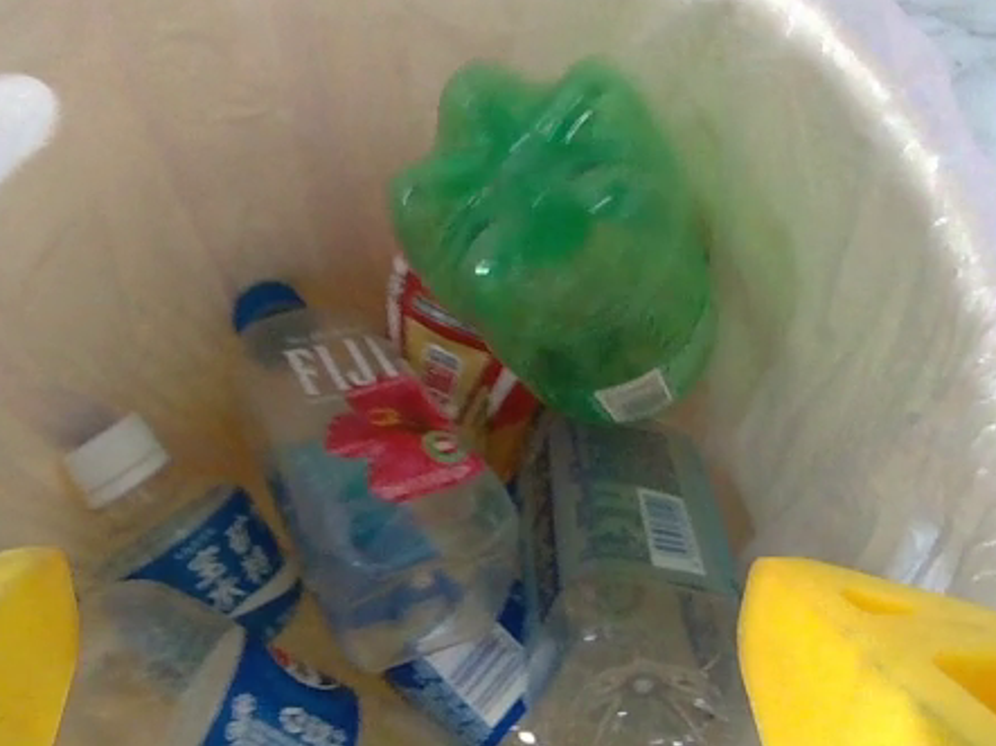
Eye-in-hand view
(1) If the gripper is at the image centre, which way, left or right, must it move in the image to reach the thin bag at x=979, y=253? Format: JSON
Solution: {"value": "right"}
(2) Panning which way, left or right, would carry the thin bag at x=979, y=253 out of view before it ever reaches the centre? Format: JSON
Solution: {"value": "left"}
